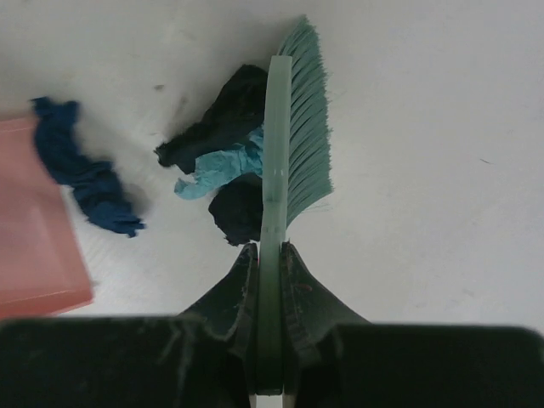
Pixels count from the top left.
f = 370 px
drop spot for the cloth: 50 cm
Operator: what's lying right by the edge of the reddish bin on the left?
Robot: a crumpled dark blue cloth is lying next to the bin.
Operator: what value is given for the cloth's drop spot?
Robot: 50 cm
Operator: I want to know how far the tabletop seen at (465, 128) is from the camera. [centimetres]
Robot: 26.8
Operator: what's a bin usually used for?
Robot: holding or storing things
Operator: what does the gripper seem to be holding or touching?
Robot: it seems to be at a bunch of black and light teal cloth, though it's hard to tell if it has a grip on it.
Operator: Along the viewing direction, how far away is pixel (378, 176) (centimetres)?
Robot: 27.6
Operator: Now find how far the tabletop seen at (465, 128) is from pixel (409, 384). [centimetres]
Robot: 28.0
